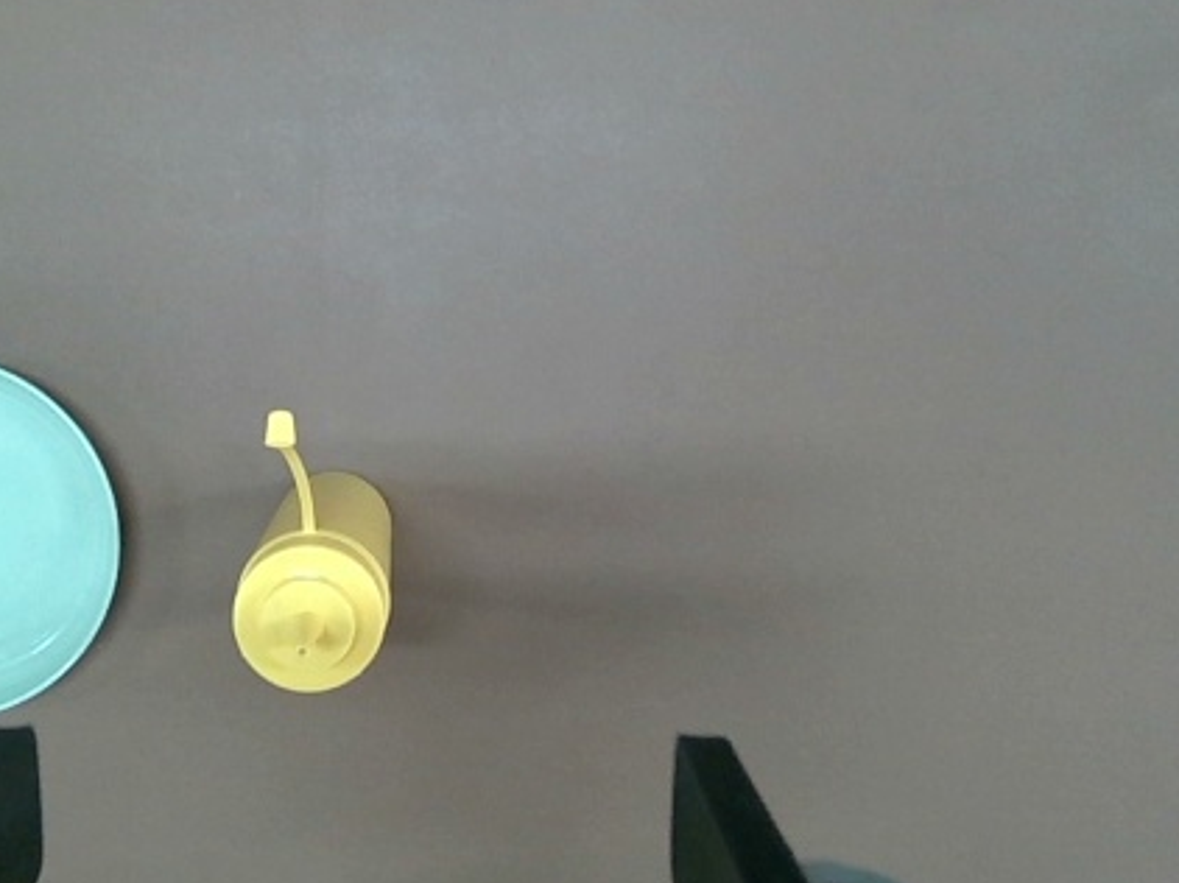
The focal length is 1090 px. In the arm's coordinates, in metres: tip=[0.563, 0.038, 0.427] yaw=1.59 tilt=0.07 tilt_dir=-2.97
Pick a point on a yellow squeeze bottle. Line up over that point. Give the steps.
Yellow squeeze bottle: at (314, 602)
Where the gripper would land: (418, 437)
Error right in the picture ≈ -0.038 m
Error up in the picture ≈ -0.044 m
Picture right, in the arm's axes = (cos(yaw), sin(yaw)) = (cos(1.59), sin(1.59)) = (-0.019, 1.000)
Picture up, in the arm's axes = (-sin(yaw), cos(yaw)) = (-1.000, -0.019)
Move = error right × picture right + error up × picture up = -0.038 × (-0.019, 1.000) + (-0.044) × (-1.000, -0.019) = (0.045, -0.037) m
Target = tip + move = (0.563, 0.038) + (0.045, -0.037) = (0.608, 0.001) m
Distance to move = √(0.045² + (-0.037)²) = 0.058 m
Lined up already (within 0.02 m)? 0.058 ≥ 0.02, so no
